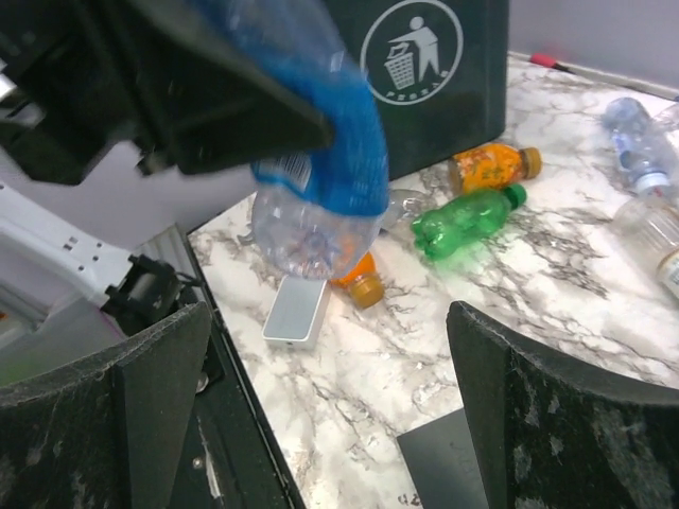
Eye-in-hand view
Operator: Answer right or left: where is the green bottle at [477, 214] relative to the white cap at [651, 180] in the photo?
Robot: left
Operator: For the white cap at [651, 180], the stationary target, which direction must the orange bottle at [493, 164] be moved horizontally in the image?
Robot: right
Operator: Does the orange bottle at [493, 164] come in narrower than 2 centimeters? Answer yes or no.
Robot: No.
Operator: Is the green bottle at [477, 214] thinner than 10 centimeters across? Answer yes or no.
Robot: Yes.
